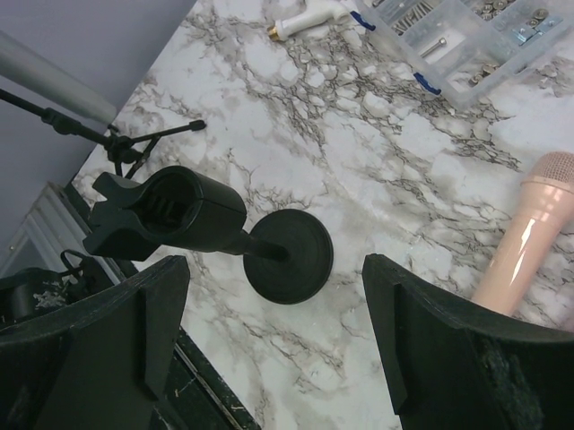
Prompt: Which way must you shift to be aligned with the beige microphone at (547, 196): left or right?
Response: The beige microphone at (547, 196)? right.

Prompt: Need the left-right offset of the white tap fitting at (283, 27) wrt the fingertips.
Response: It's 0.2 centimeters to the right.

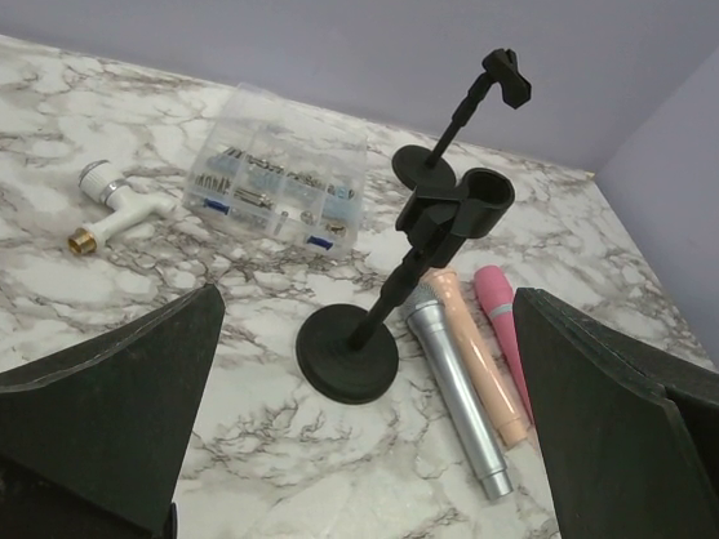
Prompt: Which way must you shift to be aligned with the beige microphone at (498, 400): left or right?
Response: The beige microphone at (498, 400)? right.

